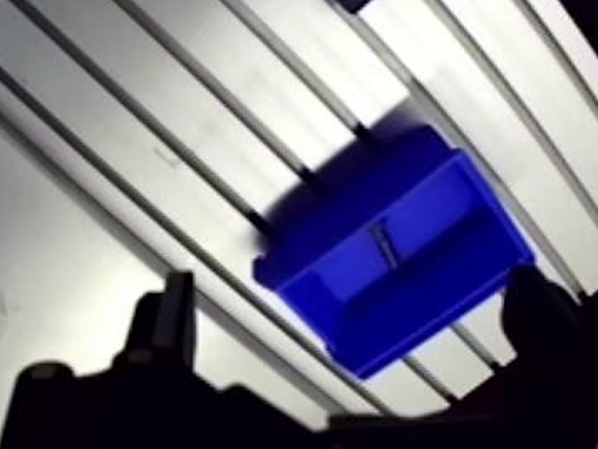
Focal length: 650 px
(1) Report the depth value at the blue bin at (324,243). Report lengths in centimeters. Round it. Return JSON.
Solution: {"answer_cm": 42}
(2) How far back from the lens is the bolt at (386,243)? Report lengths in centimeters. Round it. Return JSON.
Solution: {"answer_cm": 48}
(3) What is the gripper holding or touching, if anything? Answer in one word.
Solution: Nothing
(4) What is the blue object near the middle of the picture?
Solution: It is an open plastic bin with a small dark item inside.
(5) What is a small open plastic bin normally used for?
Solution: It is normally used for storing and sorting small parts.
